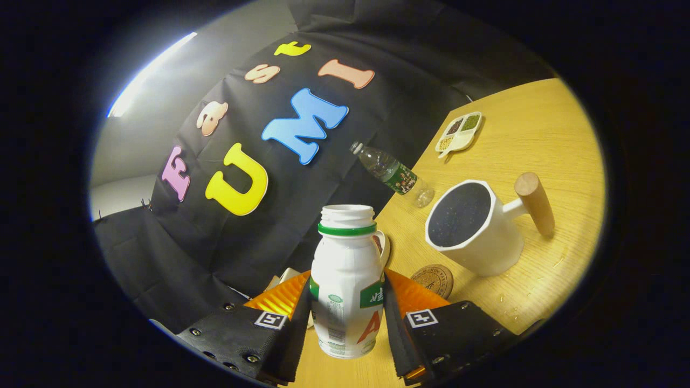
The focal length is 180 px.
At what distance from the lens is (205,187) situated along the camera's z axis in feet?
2.174

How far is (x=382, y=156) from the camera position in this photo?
1.036 ft

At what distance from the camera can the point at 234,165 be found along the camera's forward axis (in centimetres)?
67.5

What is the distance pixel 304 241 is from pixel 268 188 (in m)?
0.301

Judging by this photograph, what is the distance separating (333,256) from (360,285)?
0.027 m

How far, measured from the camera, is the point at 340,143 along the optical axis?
71.2cm

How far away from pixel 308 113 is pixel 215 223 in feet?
2.448

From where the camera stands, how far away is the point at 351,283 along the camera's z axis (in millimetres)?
93

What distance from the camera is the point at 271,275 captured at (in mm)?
715

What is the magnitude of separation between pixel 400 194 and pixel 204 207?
90.3 centimetres

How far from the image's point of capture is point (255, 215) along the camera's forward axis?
697 mm

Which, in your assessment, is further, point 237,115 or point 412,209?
point 237,115

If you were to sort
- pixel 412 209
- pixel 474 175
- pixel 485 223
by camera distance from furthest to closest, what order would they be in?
pixel 412 209, pixel 474 175, pixel 485 223

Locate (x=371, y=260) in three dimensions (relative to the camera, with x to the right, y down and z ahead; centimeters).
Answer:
(1.3, 4.2, 10.2)

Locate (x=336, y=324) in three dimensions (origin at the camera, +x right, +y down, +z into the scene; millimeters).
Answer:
(-10, 97, 92)

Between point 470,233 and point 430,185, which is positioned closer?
point 470,233

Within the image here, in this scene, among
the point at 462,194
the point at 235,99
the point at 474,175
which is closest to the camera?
the point at 462,194

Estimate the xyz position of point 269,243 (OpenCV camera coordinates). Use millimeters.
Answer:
(-361, 217, 708)

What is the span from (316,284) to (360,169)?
2.172 feet

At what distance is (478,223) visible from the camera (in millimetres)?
92

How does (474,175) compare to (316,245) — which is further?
(316,245)

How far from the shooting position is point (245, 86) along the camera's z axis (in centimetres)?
64.5

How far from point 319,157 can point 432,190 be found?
0.508m
